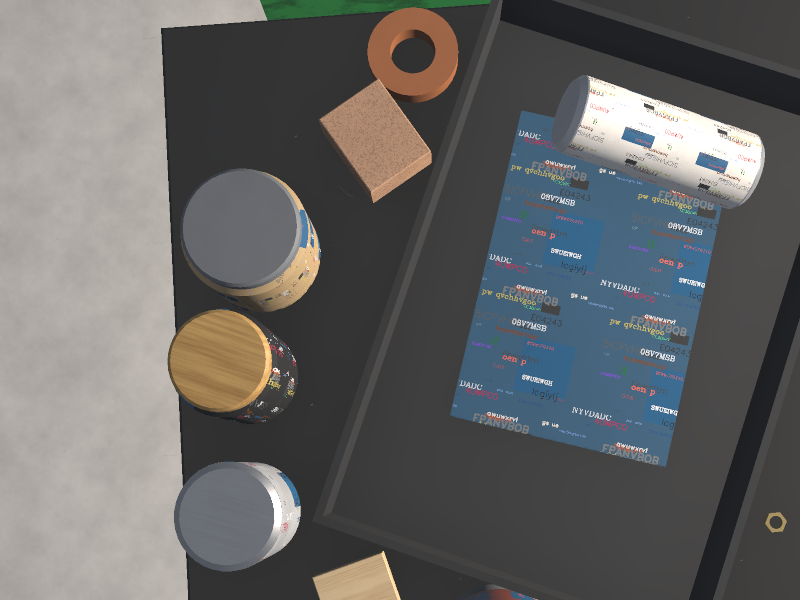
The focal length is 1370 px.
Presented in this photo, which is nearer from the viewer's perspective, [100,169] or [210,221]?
[210,221]

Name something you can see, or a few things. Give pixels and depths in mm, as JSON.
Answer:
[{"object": "can", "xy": [236, 514], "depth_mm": 830}]

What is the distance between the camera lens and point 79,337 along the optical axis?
1.88 meters

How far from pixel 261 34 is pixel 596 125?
265 millimetres

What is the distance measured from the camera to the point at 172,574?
6.037 ft

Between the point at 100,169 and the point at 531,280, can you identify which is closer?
the point at 531,280

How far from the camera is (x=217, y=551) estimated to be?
82.8 cm

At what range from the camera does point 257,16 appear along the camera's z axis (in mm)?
1931

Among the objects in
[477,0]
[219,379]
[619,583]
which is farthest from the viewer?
[477,0]

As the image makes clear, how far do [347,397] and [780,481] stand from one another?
0.30 m

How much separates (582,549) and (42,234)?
117.5cm

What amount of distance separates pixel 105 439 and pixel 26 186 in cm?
37.0

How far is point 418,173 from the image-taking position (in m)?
0.98

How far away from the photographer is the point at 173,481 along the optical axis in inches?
73.04

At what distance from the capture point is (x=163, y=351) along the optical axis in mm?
1877

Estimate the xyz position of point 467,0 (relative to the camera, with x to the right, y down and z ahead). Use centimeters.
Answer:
(9.0, -40.1, 183.7)

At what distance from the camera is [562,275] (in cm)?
94.8

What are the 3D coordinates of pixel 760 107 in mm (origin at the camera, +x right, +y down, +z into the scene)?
(255, -136, 973)
